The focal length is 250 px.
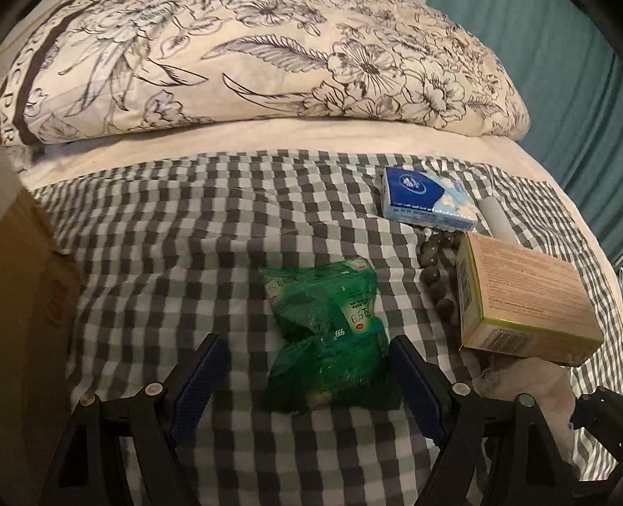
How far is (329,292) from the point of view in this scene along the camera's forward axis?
11.6 cm

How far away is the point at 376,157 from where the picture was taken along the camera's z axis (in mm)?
229

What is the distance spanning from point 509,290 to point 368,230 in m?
0.10

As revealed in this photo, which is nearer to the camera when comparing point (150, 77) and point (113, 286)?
point (113, 286)

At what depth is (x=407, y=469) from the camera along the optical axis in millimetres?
82

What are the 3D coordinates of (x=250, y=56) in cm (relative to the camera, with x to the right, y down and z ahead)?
(-6.2, -20.7, 20.2)

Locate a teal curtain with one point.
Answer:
(564, 70)

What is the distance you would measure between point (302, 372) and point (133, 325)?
0.314ft

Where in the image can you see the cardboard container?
[22,301]

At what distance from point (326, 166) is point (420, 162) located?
0.09 meters

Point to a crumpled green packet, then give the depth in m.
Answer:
(326, 330), 0.104 m

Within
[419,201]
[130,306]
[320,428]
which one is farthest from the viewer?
[419,201]

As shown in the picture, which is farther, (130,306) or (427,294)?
(427,294)

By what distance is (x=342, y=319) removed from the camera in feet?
0.35

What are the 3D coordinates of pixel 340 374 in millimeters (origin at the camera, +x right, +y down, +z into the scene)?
(13, 51, 99)

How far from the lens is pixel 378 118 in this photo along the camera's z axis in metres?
0.30

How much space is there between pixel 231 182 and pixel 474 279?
0.585 ft

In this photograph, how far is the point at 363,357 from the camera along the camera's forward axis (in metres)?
0.10

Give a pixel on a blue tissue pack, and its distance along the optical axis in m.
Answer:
(427, 198), 0.169 m

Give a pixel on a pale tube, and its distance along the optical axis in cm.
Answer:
(498, 218), 18.9 cm

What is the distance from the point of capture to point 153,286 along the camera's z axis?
0.13 m

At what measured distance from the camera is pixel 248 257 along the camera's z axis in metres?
0.14

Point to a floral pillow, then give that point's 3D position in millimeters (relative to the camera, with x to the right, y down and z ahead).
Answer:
(254, 57), at (-57, -206, 204)
